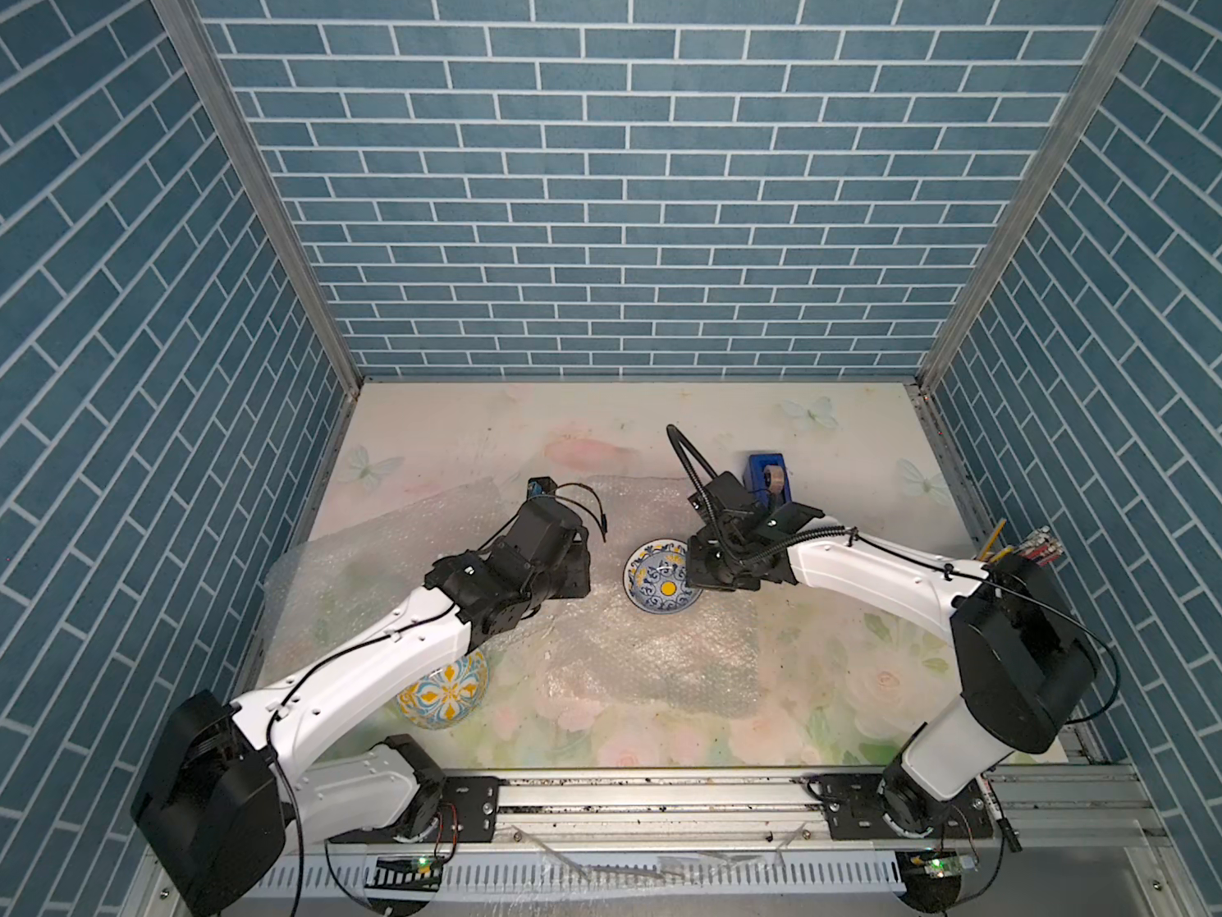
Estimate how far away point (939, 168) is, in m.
0.935
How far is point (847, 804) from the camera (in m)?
0.755
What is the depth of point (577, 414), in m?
1.183
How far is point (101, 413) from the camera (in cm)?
65.5
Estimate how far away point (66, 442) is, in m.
0.610
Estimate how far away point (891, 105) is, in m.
0.862
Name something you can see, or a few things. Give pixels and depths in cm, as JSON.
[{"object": "clear bubble wrap sheet", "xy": [355, 553], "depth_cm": 98.1}, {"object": "blue tape dispenser", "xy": [757, 463], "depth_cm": 102.5}, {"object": "bundle of coloured pencils", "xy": [990, 552], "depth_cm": 85.4}, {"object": "aluminium base rail", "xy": [1089, 808], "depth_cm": 77.3}]
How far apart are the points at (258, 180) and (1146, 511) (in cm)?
131.1
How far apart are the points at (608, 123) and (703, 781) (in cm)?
91.9
